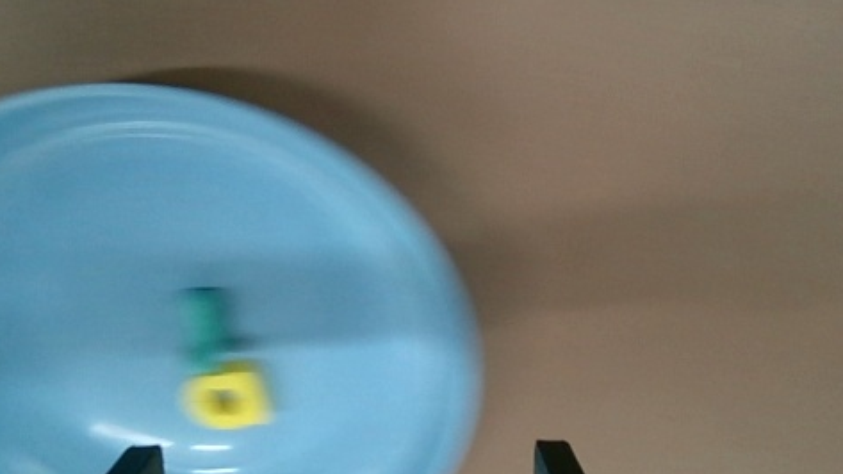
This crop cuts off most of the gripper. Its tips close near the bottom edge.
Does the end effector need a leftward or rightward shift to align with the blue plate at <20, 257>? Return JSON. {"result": "left"}
